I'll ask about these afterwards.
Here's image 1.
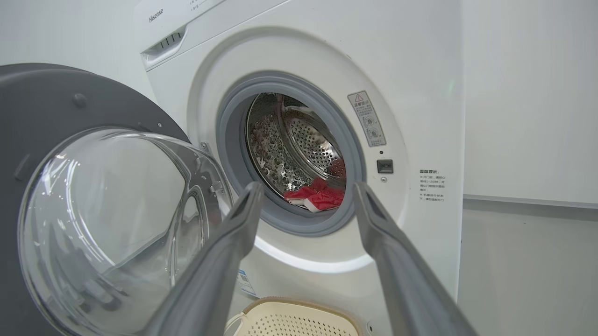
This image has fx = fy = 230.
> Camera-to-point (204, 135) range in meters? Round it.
Roughly 0.49 meters
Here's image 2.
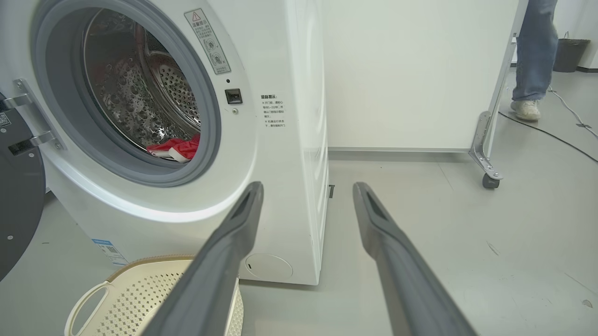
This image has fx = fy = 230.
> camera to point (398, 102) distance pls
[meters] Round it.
Roughly 0.82 meters
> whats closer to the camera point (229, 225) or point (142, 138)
Point (229, 225)
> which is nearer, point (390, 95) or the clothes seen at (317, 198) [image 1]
Point (390, 95)
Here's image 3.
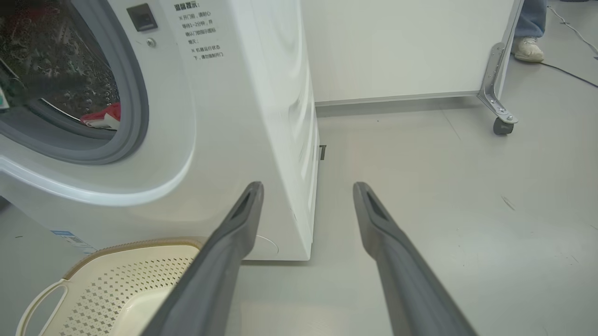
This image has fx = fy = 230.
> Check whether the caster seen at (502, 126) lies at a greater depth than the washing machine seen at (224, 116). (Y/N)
Y
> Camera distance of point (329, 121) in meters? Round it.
Roughly 0.92 meters
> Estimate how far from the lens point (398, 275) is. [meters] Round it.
Roughly 0.07 meters
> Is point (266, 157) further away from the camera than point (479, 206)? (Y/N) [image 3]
N
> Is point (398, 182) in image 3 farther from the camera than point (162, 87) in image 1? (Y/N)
Y
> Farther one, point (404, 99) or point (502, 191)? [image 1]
Point (502, 191)
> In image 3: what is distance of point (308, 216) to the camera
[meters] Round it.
Roughly 0.49 meters
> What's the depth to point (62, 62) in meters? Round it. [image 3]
Roughly 0.47 meters
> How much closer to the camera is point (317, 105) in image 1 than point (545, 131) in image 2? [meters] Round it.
0.77 meters
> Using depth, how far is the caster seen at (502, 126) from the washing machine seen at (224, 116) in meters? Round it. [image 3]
Roughly 0.81 meters
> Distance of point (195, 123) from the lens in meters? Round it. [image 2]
Roughly 0.76 meters
